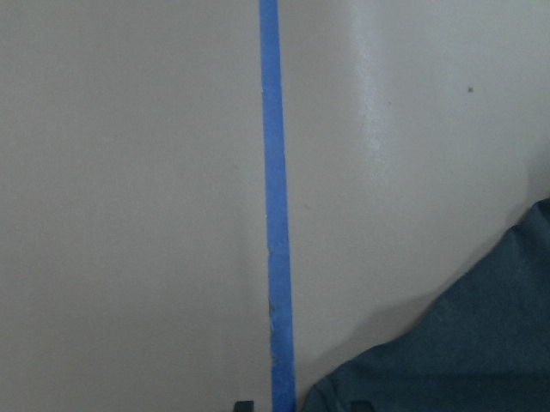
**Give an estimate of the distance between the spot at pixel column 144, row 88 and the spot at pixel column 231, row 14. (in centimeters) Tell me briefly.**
Close to 6.3 centimetres.

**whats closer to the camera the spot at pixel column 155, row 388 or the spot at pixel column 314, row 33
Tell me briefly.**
The spot at pixel column 155, row 388.

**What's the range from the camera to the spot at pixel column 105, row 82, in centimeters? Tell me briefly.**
17.9 centimetres.

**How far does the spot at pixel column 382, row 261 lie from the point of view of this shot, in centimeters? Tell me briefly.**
It's about 18.9 centimetres away.

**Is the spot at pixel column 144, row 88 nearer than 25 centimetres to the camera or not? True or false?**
True

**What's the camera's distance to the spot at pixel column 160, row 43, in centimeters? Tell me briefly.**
Estimated at 19.2 centimetres.

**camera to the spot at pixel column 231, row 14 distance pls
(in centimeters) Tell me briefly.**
Roughly 20.7 centimetres.

